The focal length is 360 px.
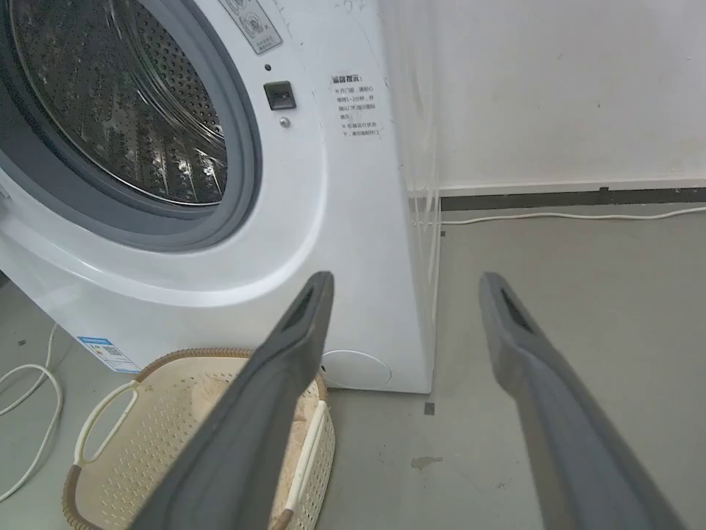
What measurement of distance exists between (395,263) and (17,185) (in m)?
0.462

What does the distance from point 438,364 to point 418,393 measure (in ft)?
0.276

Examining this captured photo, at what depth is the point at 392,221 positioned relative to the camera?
0.341m

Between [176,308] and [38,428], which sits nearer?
[176,308]

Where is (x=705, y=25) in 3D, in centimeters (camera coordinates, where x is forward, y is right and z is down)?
(55.2, 63.7, -43.8)

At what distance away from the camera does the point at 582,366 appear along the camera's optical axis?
55.9 cm

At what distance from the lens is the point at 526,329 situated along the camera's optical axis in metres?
0.085

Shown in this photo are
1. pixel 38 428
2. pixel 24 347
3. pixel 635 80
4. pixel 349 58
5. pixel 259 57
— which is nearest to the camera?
pixel 349 58

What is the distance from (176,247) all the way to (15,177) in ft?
0.634

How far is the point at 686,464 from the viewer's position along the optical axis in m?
0.423

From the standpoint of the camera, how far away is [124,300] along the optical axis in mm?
541

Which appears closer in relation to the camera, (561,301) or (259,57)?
(259,57)

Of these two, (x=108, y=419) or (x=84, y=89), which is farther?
(x=108, y=419)

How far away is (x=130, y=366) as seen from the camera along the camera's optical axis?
69.9 centimetres

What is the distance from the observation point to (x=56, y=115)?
483 mm

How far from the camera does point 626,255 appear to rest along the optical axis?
2.298 ft

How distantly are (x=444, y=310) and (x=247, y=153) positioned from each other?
49.9 cm

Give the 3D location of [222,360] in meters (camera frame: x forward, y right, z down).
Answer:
(0.560, -0.192, 0.141)

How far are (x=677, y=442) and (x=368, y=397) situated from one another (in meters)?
0.460

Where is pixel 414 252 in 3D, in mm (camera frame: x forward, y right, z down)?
(371, 63, -13)

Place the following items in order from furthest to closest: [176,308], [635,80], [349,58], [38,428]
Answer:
[38,428], [635,80], [176,308], [349,58]

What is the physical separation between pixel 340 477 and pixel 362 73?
521 mm

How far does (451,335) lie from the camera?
2.184 feet
